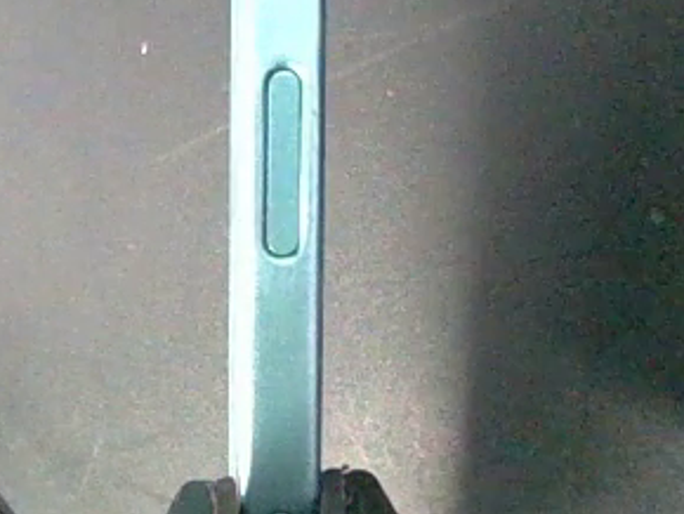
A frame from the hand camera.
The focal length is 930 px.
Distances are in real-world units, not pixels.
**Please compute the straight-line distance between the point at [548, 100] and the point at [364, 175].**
approx. 1.6 in

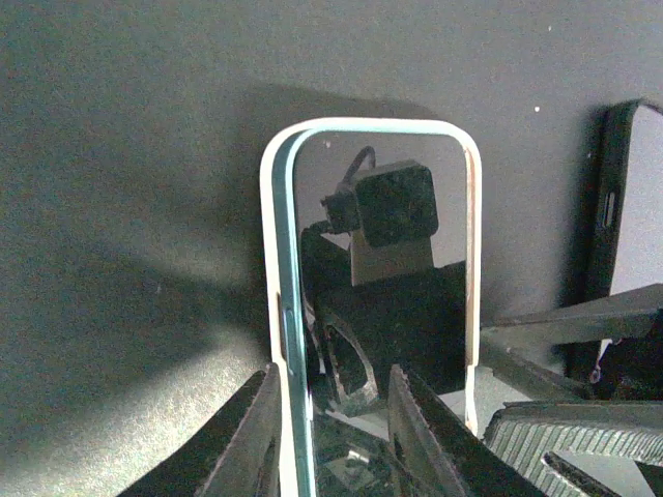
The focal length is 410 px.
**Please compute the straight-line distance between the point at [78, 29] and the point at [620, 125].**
approx. 8.4 in

